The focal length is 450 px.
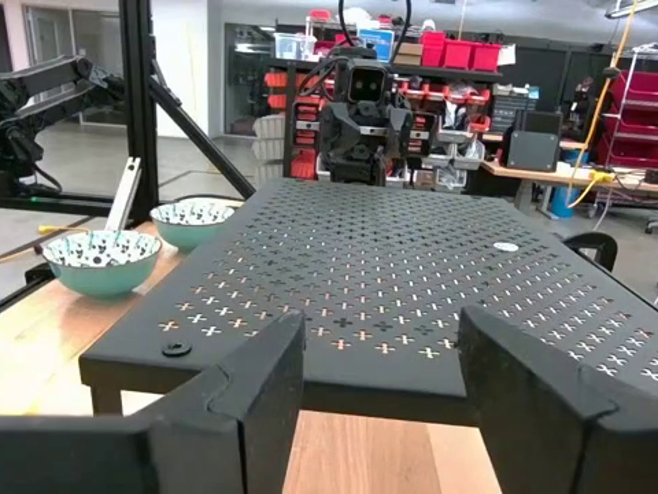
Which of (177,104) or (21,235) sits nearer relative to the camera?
(177,104)

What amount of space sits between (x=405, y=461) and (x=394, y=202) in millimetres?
205

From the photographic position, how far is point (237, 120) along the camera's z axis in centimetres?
511.6

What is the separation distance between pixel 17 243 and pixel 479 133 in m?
2.79

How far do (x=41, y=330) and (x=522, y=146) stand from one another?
2295mm

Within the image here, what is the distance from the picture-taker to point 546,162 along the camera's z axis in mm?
2248

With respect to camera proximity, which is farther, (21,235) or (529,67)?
(529,67)

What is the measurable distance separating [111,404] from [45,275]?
1.494 ft

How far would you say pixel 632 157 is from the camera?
3630 mm

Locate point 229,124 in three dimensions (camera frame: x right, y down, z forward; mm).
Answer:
(-1149, -1423, 5124)

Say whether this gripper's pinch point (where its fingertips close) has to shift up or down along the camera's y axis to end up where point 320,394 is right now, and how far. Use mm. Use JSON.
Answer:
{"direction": "down", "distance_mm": 32}

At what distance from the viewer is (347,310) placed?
0.20 meters

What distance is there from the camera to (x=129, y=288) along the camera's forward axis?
18.48 inches

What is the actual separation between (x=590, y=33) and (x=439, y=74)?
309.7 centimetres

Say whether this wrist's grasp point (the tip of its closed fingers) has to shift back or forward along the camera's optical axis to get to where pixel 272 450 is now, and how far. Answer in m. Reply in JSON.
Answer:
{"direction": "back", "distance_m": 0.035}

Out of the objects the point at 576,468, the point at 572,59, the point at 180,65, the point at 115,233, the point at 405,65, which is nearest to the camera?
the point at 576,468

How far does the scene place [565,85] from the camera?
393.9 cm

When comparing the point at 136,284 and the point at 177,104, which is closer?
the point at 136,284

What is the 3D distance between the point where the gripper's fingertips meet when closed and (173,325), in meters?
0.10

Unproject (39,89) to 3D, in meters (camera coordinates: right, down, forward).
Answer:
(-0.494, -0.267, 0.750)

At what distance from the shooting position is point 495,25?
13.886 feet

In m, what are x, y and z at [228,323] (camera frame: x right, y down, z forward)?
(-0.040, 0.031, 0.178)

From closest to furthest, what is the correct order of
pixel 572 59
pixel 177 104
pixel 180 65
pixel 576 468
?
1. pixel 576 468
2. pixel 177 104
3. pixel 572 59
4. pixel 180 65

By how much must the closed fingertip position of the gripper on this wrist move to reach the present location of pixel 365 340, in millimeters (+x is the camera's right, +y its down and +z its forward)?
(2, 19, 67)

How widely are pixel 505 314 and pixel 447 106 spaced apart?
2.16 m

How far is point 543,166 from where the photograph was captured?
7.392ft

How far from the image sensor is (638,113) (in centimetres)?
366.4
